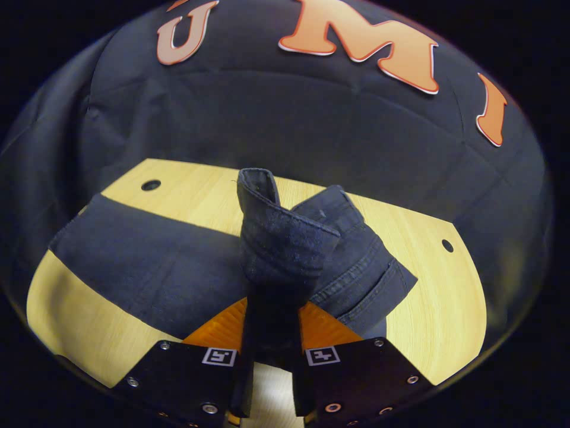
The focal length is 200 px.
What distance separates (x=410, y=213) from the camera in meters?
0.514

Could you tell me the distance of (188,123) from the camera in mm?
427

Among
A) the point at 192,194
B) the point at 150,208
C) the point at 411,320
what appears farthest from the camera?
the point at 192,194

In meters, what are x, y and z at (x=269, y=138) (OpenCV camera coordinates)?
(-0.036, -0.214, 0.444)

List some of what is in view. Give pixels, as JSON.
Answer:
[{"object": "light wooden table", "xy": [432, 309]}]

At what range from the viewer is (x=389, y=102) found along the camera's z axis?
311mm

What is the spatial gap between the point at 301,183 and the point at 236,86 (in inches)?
13.28

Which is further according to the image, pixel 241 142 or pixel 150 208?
pixel 241 142

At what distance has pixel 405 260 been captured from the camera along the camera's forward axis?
35.1 centimetres

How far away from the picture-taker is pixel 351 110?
0.352 m

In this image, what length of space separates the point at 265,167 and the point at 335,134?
21.3 centimetres

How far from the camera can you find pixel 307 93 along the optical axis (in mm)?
341

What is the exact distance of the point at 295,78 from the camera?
31.6cm

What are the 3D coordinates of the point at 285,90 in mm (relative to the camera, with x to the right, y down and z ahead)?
(9, -311, 342)

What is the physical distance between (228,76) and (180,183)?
0.329 meters

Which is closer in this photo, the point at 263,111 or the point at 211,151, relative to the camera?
the point at 263,111

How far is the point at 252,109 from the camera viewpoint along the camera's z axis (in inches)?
15.25

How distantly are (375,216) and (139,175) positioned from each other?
0.678 m
